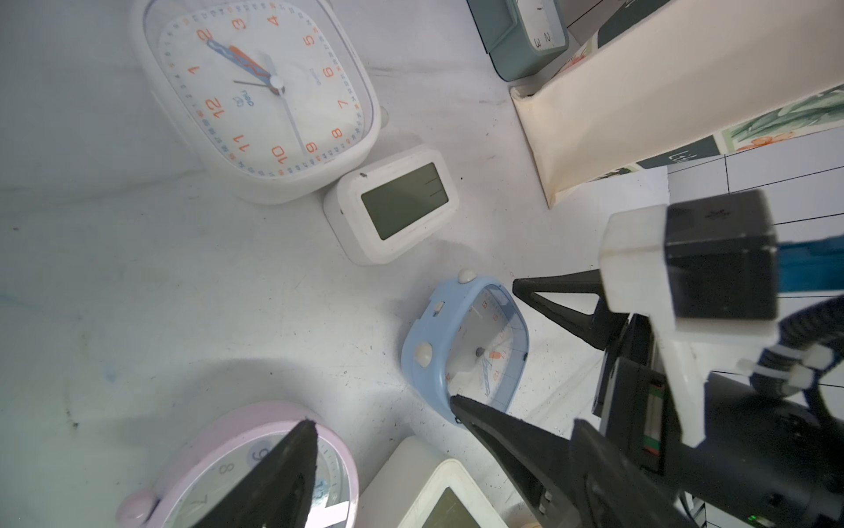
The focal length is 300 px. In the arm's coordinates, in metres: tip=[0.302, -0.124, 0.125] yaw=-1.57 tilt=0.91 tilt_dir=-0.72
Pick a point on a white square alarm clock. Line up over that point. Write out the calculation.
White square alarm clock: pixel (391, 202)
Spot straight below the gripper: (320, 380)
Gap right in the picture ≈ 0.028 m
Gap up in the picture ≈ 0.102 m
Picture right, in the arm's axes = (cos(yaw), sin(yaw)) = (cos(-1.57), sin(-1.57)) = (0.001, -1.000)
Picture up, in the arm's axes = (-sin(yaw), cos(yaw)) = (1.000, 0.001)
Move = gap right × picture right + gap up × picture up = 0.028 × (0.001, -1.000) + 0.102 × (1.000, 0.001) = (0.102, -0.028) m
New position = tip + move = (0.302, -0.124) + (0.102, -0.028) = (0.404, -0.152) m
Length of the move = √(0.102² + (-0.028)²) = 0.106 m
Lined up to begin with (within 0.02 m)? 0.106 ≥ 0.02, so no
